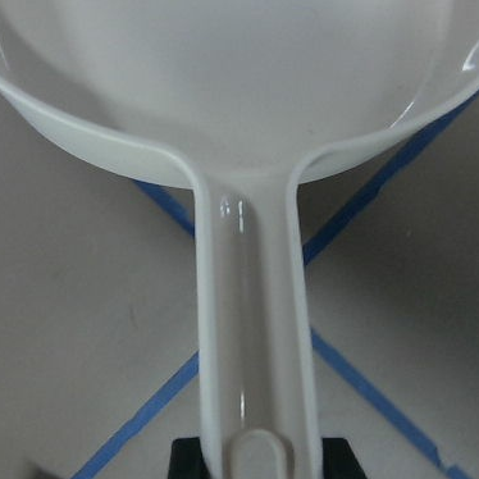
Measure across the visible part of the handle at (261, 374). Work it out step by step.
Real size: about 2.8 cm
Endpoints: (199, 379), (312, 371)
Size in the image = sqrt((312 - 199)^2 + (379 - 371)^2) = 113 px
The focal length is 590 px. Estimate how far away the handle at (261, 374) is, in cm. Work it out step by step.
Distance from the camera = focal length * real size / size in the image = 590 * 2.8 / 113 = 14.6 cm
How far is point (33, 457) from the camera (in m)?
0.39
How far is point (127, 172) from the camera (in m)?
0.21
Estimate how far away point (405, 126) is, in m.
0.20
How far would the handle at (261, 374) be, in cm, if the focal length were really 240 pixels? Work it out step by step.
Distance from the camera = focal length * real size / size in the image = 240 * 2.8 / 113 = 5.9 cm
